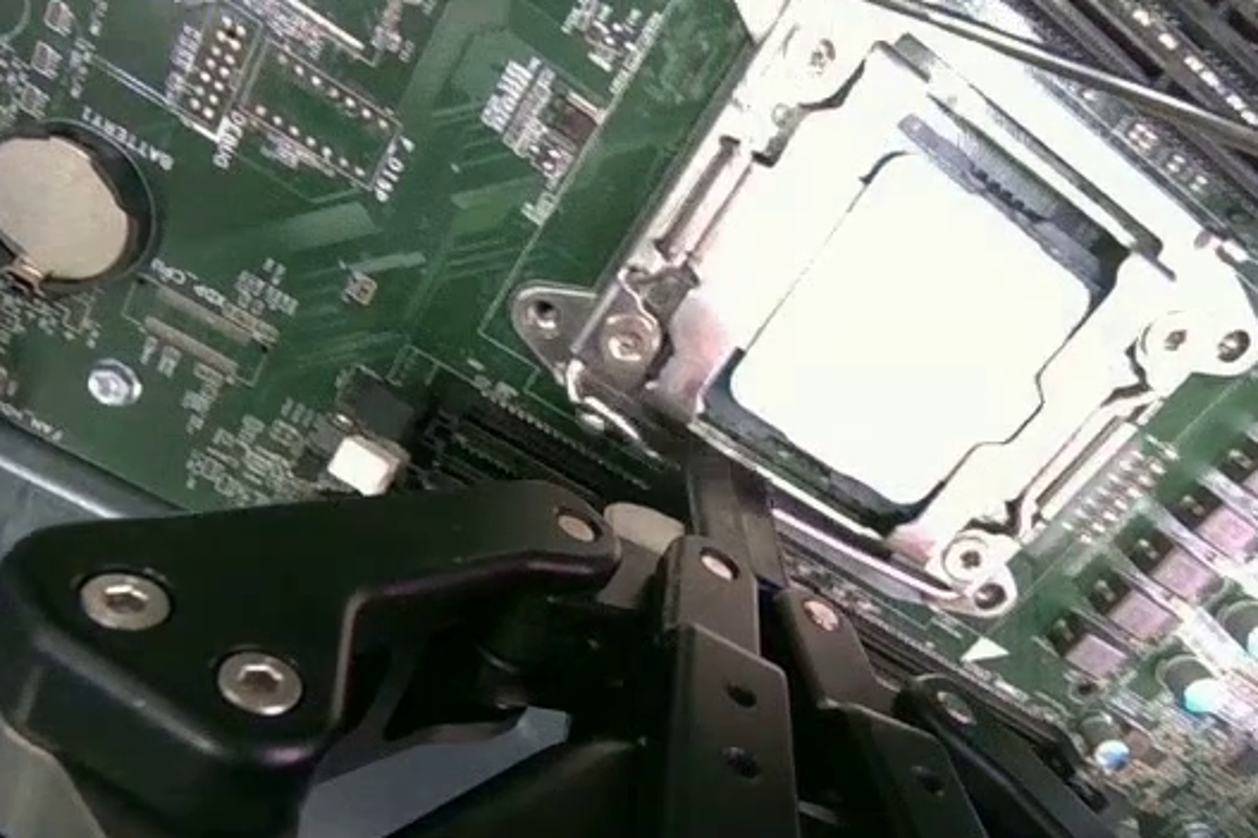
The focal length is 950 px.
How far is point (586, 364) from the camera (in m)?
0.148
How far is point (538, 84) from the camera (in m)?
0.132
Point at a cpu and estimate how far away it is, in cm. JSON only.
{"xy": [917, 342], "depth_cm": 14.2}
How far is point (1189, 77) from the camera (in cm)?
13.0
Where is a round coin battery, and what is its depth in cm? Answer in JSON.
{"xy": [56, 213], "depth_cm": 13.3}
